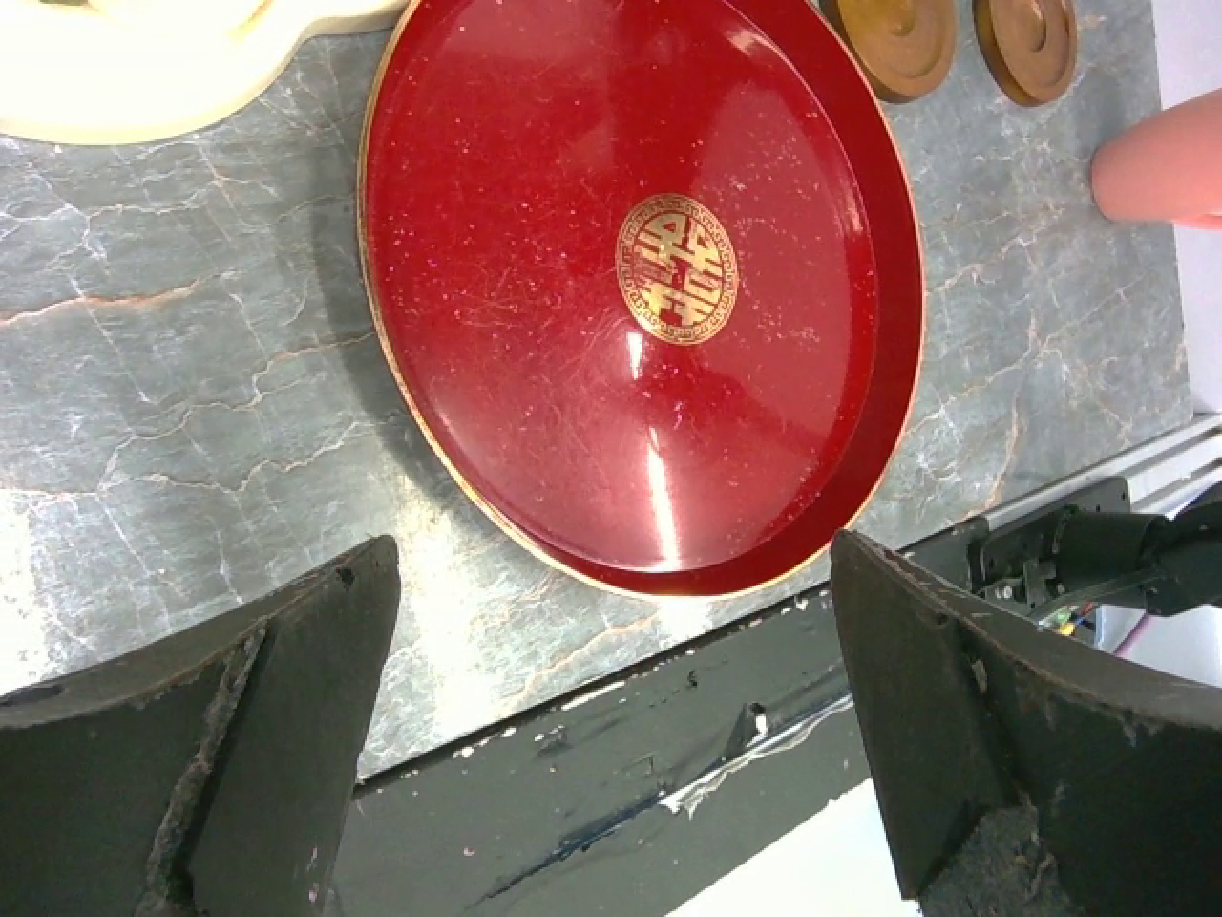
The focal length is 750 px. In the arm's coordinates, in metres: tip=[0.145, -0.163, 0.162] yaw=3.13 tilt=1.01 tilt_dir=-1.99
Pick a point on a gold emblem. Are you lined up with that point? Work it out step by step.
Gold emblem: at (676, 266)
Spot straight below the gripper: (392, 523)
Gap right in the picture ≈ 0.129 m
Gap up in the picture ≈ 0.115 m
Picture right, in the arm's axes = (cos(yaw), sin(yaw)) = (cos(3.13), sin(3.13)) = (-1.000, 0.012)
Picture up, in the arm's axes = (-sin(yaw), cos(yaw)) = (-0.012, -1.000)
Move = gap right · picture right + gap up · picture up = 0.129 · (-1.000, 0.012) + 0.115 · (-0.012, -1.000) = (-0.130, -0.113) m
New position = tip + move = (0.145, -0.163) + (-0.130, -0.113) = (0.015, -0.276) m
Length of the move = √((-0.130)² + (-0.113)²) = 0.172 m
Lined up (within 0.02 m)? 0.172 ≥ 0.02, so no
